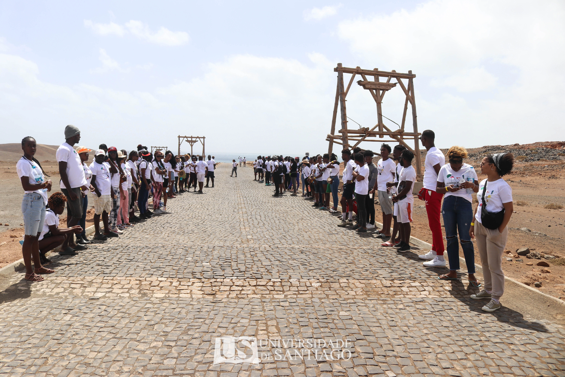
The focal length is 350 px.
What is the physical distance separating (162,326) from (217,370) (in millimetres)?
1054

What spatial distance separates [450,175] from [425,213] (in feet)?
27.9

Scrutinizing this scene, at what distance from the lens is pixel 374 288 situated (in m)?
4.99

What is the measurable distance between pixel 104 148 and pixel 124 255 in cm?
367

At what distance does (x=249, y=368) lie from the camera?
311 cm

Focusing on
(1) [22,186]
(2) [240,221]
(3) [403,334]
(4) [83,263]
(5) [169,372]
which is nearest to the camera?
(5) [169,372]

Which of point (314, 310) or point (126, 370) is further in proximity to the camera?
point (314, 310)

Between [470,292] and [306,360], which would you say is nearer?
[306,360]

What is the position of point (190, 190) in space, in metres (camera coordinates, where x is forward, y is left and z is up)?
(19.08, 5.06, -0.14)

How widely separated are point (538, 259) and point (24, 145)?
9.83 m

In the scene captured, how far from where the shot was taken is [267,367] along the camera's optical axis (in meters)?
3.12

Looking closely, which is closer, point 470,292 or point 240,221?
point 470,292

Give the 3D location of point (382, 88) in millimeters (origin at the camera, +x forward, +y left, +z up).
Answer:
(15812, -4537, 4525)

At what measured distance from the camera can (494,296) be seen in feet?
14.2

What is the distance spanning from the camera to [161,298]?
454 cm

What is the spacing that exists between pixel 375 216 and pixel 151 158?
8060 millimetres

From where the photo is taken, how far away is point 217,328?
149 inches

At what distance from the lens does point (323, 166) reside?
13219 millimetres

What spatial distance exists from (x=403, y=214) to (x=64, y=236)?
623 centimetres

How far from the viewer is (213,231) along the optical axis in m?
8.71

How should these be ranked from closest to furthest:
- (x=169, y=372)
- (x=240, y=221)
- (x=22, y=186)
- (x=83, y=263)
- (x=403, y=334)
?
1. (x=169, y=372)
2. (x=403, y=334)
3. (x=22, y=186)
4. (x=83, y=263)
5. (x=240, y=221)

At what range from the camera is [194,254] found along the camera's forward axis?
6531 mm

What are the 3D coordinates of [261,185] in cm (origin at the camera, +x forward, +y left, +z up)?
(2277, 137, 18)
